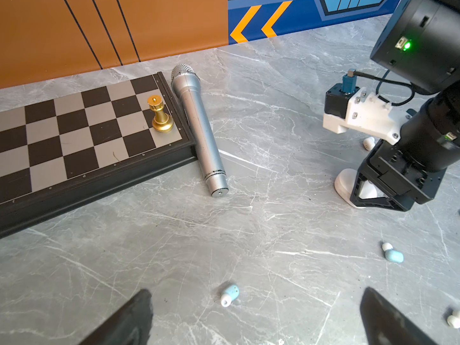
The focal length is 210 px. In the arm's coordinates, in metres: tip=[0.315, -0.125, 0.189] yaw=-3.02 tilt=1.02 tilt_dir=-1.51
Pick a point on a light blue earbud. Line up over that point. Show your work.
Light blue earbud: pixel (230, 294)
Going straight down, the gripper lands at: (240, 312)
Gap right in the picture ≈ -0.013 m
Gap up in the picture ≈ 0.016 m
Picture right, in the arm's axes = (cos(yaw), sin(yaw)) = (cos(-3.02), sin(-3.02)) = (-0.993, -0.121)
Picture up, in the arm's axes = (-sin(yaw), cos(yaw)) = (0.121, -0.993)
Move = gap right × picture right + gap up × picture up = -0.013 × (-0.993, -0.121) + 0.016 × (0.121, -0.993) = (0.015, -0.014) m
Target = tip + move = (0.315, -0.125) + (0.015, -0.014) = (0.330, -0.139) m
Length of the move = √(0.015² + (-0.014)²) = 0.021 m
Lined up before moving (within 0.02 m)? 0.021 ≥ 0.02, so no
